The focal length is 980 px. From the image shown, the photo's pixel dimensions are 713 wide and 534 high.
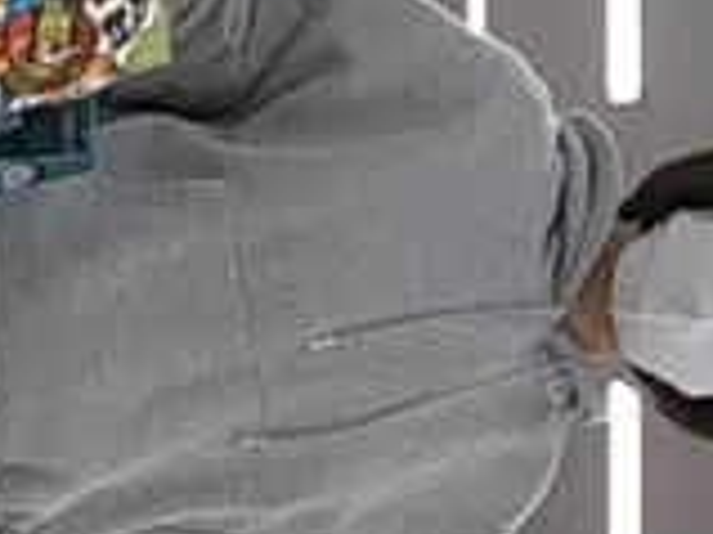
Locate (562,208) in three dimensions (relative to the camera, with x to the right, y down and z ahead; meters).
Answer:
(0.152, -0.046, 0.797)

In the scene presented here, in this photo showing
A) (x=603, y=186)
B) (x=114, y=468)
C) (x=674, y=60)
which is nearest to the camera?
(x=114, y=468)

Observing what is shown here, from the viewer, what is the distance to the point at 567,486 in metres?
5.129

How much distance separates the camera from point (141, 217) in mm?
662

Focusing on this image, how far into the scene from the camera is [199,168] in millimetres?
685

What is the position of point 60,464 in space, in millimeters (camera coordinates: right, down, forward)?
(-206, 139, 663)

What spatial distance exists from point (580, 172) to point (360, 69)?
0.641 ft

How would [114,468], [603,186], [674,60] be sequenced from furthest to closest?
[674,60]
[603,186]
[114,468]

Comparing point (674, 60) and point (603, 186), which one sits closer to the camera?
point (603, 186)

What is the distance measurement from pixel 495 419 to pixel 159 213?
0.304m

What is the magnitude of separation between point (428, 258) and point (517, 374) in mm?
123

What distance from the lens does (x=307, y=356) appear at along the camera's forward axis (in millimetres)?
702

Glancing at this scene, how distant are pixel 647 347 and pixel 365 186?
0.256 metres

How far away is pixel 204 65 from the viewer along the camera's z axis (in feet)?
2.368

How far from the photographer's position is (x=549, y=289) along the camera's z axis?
2.564ft

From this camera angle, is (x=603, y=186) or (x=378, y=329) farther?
(x=603, y=186)

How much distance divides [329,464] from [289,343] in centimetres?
9.6

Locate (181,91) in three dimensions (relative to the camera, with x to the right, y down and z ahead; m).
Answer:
(-0.134, -0.134, 0.732)

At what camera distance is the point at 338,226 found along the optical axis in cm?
70.5

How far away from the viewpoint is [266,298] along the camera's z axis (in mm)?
690

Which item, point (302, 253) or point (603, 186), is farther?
point (603, 186)

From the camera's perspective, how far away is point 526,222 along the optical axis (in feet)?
2.507

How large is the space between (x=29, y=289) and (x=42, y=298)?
0.011 metres
